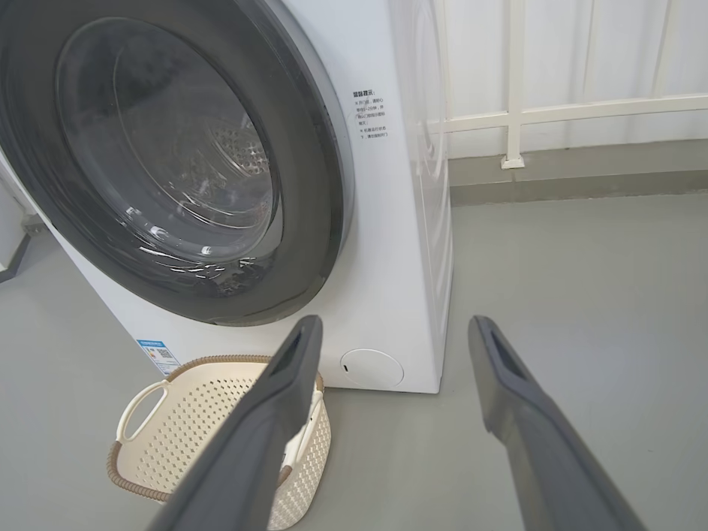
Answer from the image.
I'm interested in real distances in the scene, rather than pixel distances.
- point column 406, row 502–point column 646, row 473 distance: 31.3 cm.
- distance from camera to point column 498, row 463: 49.0 cm.
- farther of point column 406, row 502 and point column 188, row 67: Point column 406, row 502.
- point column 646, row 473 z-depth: 43.2 cm.
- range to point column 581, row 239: 87.8 cm.
